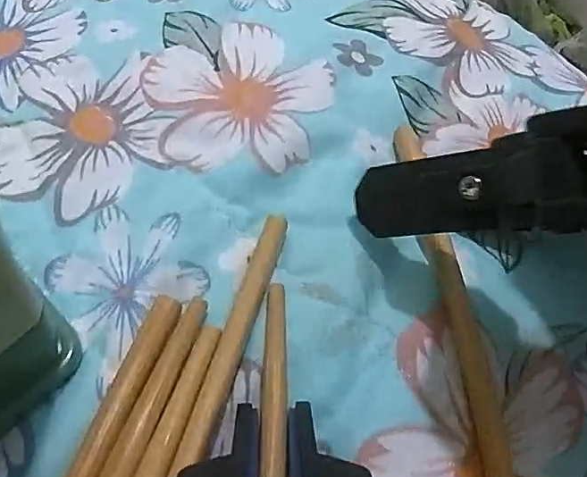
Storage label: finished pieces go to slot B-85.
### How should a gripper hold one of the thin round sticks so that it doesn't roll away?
Squeeze it gently from both sides.

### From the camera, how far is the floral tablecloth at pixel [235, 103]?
The camera is 171 millimeters from the floral tablecloth at pixel [235, 103].

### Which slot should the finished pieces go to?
The finished pieces should go to slot B-85.

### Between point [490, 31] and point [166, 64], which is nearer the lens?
It's point [166, 64].

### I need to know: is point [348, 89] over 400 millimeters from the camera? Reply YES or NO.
NO

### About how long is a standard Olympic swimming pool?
An Olympic swimming pool is 50 metres long.

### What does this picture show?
Several tan wooden sticks lie on a light blue floral cloth, with black gripper parts and part of a dark green object also in view.

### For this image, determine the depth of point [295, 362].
126 millimeters, roughly.

